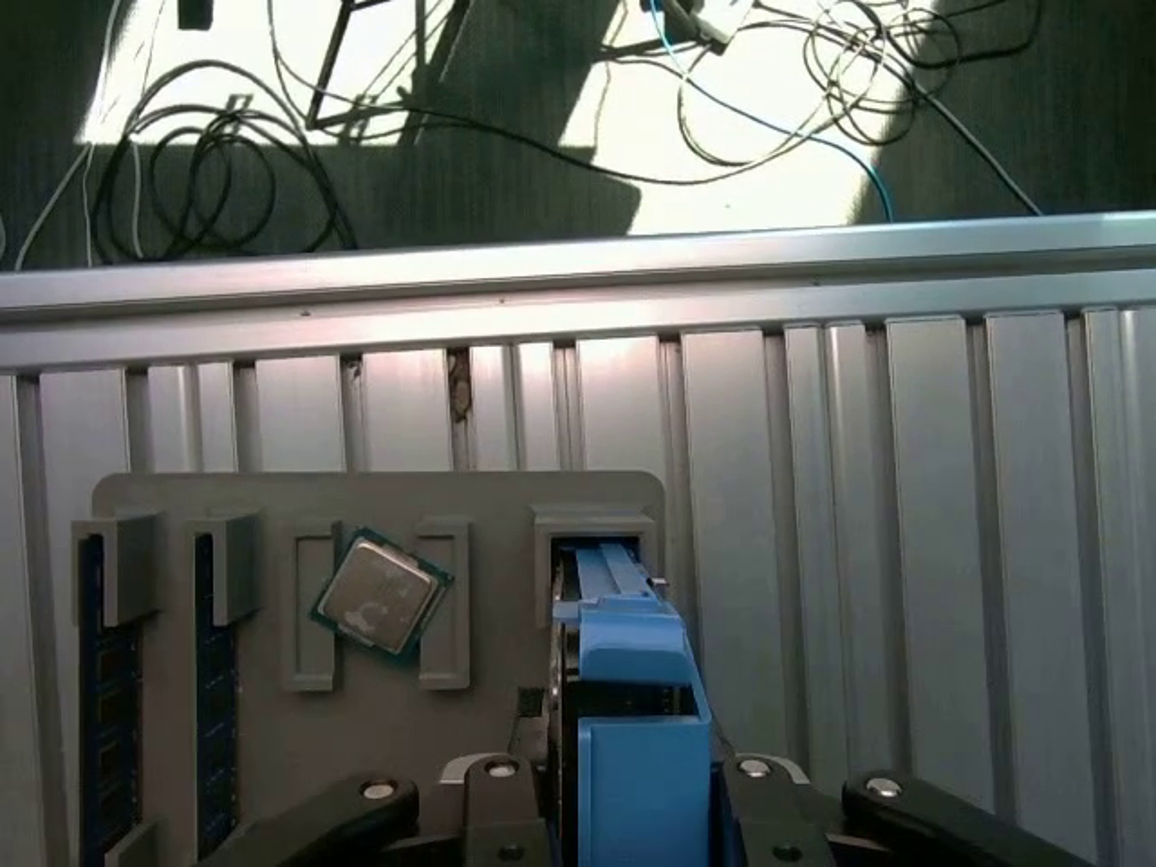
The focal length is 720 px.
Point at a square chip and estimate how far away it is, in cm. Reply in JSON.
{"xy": [380, 600], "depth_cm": 24.6}
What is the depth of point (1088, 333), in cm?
27.7
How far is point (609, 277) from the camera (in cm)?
27.1
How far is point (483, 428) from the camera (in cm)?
26.9
